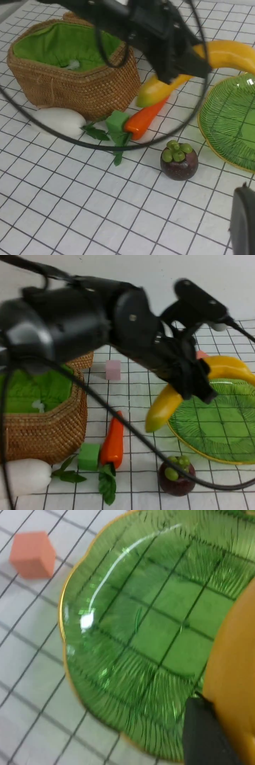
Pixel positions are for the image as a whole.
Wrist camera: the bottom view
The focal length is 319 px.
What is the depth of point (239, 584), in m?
0.33
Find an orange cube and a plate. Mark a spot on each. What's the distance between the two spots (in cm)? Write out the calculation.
Orange cube: at (33, 554), depth ≈ 33.6 cm
Plate: at (144, 627), depth ≈ 32.8 cm
Difference across the image ≈ 13.9 cm
Depth difference = 33.6 − 32.8 = 0.8 cm
Total distance = √(difference across the image² + depth difference²) = √(13.9² + 0.8²) = 13.9 cm
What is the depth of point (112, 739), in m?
0.29
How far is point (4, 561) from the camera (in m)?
0.39
